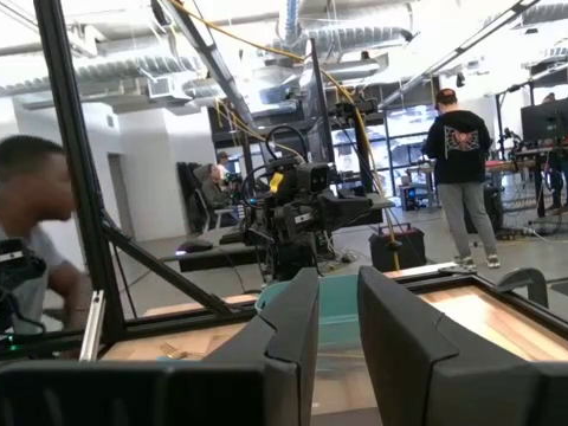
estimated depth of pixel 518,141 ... 4.0 m.
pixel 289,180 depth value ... 0.7 m.
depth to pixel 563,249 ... 3.3 m.
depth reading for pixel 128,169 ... 5.2 m.
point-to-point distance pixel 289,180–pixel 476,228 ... 3.2 m.
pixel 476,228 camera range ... 3.4 m.
